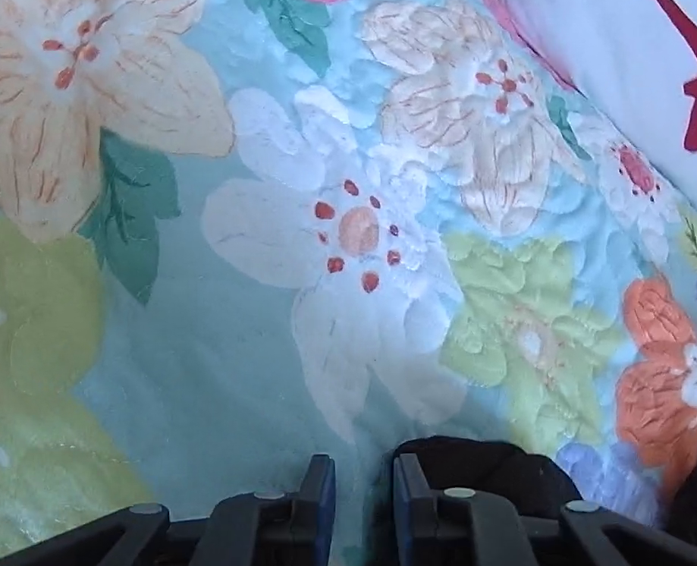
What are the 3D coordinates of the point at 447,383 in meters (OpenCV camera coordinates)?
(0.041, 0.041, 0.229)

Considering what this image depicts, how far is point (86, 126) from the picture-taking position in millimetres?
172

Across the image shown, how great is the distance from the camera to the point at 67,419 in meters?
0.136

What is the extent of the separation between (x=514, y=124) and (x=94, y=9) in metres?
0.225

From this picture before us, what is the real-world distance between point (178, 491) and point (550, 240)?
23.7cm

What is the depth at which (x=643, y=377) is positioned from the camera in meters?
0.299

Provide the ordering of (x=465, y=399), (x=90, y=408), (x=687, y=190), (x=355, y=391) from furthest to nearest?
(x=687, y=190)
(x=465, y=399)
(x=355, y=391)
(x=90, y=408)

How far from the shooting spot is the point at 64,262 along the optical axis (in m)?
0.154

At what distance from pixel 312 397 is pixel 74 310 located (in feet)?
0.255

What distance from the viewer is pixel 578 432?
0.259 meters

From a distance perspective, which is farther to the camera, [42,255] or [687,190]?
[687,190]

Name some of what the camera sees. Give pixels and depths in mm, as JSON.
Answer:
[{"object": "bedspread", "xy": [199, 210], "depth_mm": 179}]

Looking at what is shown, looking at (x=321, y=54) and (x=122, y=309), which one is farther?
(x=321, y=54)

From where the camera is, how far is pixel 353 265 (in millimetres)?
225

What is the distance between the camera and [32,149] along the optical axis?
0.157 m

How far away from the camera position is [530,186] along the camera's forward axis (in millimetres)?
301

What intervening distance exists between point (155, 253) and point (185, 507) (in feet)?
0.247

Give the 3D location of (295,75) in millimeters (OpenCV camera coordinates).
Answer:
(-24, -96, 249)
